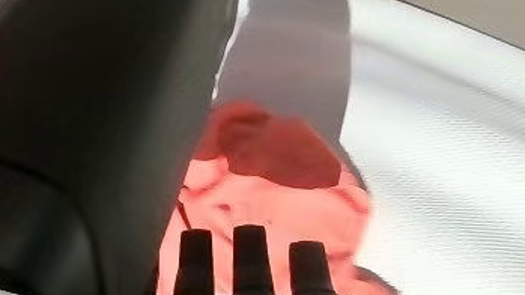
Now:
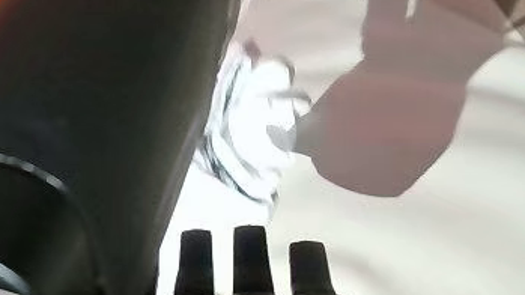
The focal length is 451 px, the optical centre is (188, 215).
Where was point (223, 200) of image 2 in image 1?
hidden
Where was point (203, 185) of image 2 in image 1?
hidden
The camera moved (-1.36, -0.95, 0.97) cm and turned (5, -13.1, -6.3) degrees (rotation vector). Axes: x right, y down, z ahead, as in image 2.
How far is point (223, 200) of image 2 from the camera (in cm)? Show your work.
Match in image 1: hidden, so can't triangulate
Estimated depth ≈ 41.6 cm
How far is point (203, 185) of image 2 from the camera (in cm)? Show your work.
Match in image 1: hidden, so can't triangulate
Estimated depth ≈ 43.2 cm
